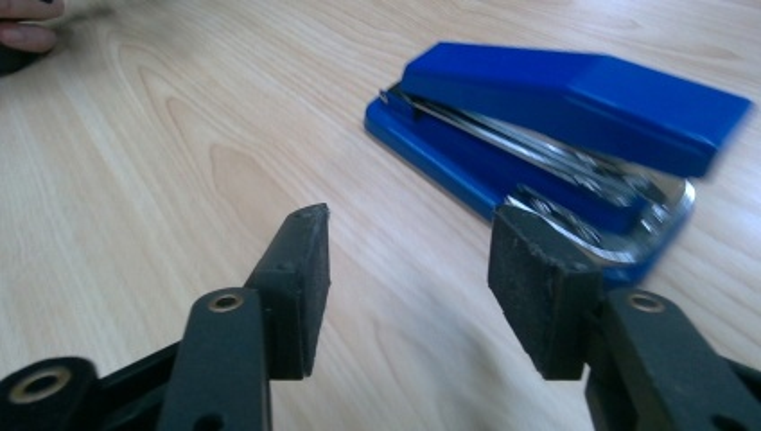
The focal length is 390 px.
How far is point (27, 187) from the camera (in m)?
0.20
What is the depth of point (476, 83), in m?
0.14
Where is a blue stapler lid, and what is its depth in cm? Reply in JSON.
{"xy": [620, 110], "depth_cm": 10.6}
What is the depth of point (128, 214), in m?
0.18
